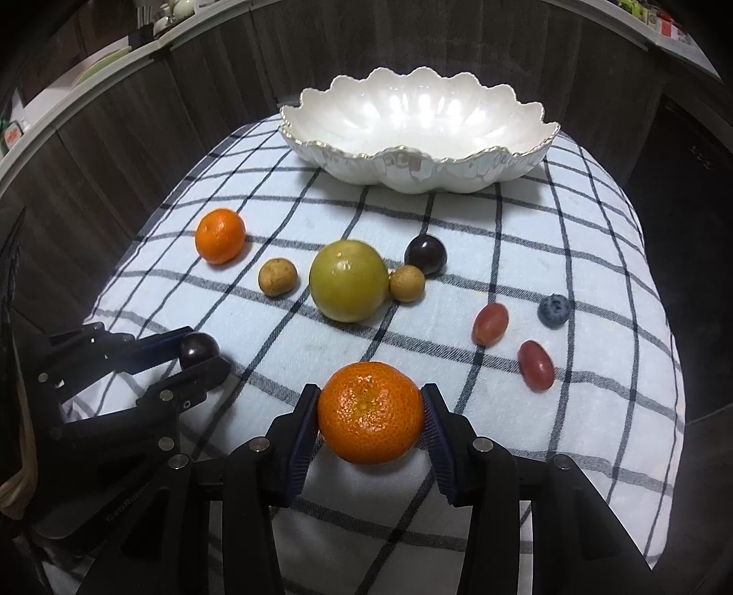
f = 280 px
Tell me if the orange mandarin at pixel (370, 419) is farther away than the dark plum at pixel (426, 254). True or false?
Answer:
false
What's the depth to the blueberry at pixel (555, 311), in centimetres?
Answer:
About 14.8 centimetres from the camera.
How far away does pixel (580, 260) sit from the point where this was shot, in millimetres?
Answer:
Estimated at 175 millimetres.
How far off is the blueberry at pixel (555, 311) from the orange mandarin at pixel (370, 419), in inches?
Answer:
I'd say 5.2 inches.
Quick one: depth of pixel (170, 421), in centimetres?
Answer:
9.2 centimetres or so.
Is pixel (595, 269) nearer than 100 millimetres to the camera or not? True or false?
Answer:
false
